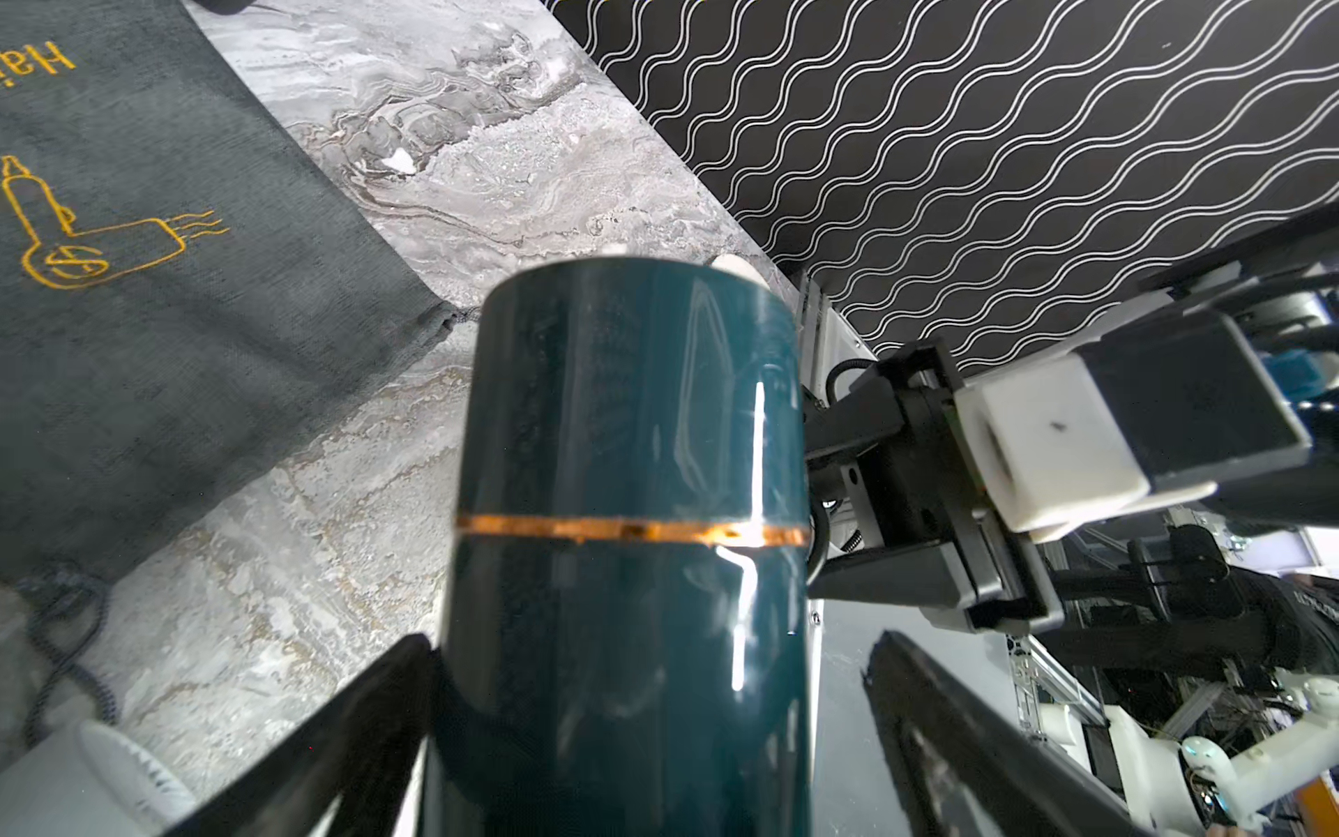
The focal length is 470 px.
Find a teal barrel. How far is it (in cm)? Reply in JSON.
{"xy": [630, 379], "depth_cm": 7.4}
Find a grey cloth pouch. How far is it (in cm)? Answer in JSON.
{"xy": [211, 309], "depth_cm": 22.9}
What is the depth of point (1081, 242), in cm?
53.2
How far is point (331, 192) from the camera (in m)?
0.28
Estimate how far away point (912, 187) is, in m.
0.55
